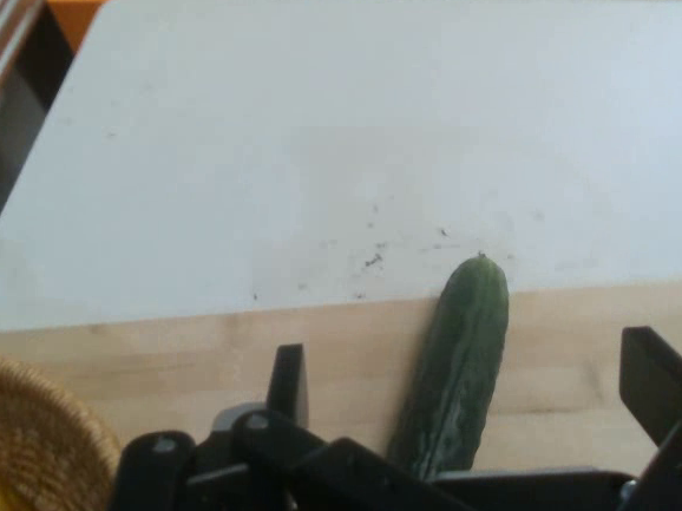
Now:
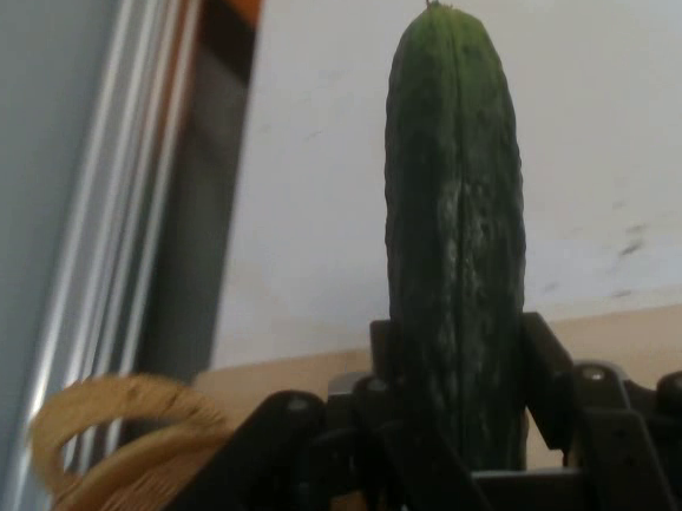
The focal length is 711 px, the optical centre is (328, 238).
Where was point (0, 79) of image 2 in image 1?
out of view
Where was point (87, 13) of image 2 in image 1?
out of view
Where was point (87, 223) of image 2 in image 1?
out of view
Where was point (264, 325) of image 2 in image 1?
[13, 299]
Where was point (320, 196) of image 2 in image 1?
[104, 193]
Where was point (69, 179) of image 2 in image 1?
out of view
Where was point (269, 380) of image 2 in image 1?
[3, 345]
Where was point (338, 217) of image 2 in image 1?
[117, 213]
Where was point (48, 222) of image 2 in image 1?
out of view
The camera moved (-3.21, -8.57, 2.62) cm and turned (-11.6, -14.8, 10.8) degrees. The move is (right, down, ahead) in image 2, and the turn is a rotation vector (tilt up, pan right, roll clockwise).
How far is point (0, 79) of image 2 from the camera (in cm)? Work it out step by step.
Same point in image 1: out of view, so can't triangulate
Depth: about 55.0 cm
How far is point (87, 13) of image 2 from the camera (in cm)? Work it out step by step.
Same point in image 1: out of view, so can't triangulate
Depth: about 62.5 cm
